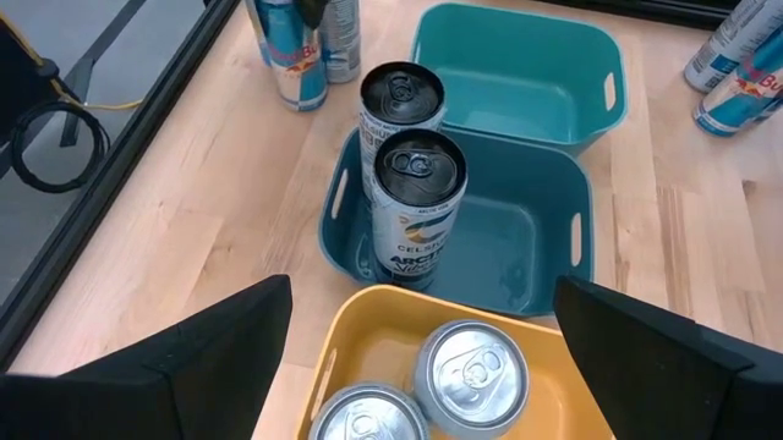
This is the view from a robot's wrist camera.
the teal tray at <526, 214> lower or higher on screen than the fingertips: higher
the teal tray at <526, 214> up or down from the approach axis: down
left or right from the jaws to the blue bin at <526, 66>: right
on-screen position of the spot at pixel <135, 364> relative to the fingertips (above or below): below
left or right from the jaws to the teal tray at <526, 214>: right
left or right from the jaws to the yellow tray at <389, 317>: left
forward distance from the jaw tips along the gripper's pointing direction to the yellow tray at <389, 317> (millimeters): 169
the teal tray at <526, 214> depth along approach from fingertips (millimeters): 276
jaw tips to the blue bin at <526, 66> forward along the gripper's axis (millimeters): 400
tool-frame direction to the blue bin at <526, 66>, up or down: up
